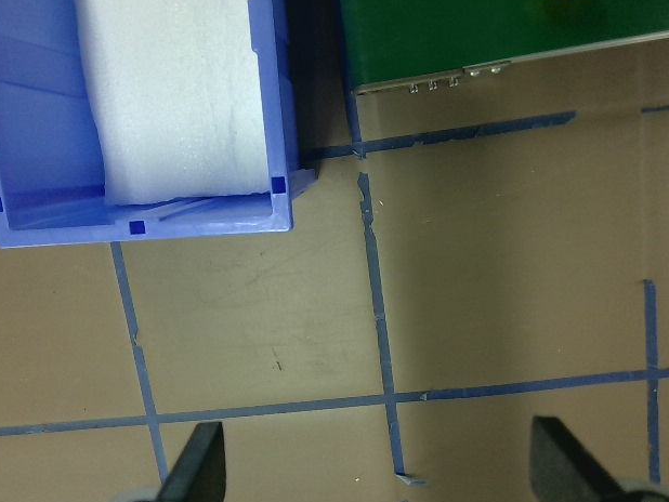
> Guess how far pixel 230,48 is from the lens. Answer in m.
Roughly 0.394 metres from the viewpoint.
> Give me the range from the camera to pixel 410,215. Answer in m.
The depth is 0.443 metres.
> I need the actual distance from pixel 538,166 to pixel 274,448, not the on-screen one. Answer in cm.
Straight line: 36.2 centimetres.
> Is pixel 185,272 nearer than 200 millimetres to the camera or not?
nope
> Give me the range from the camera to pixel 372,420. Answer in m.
Approximately 0.483 metres.
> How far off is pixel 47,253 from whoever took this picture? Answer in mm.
I'd say 474 millimetres.
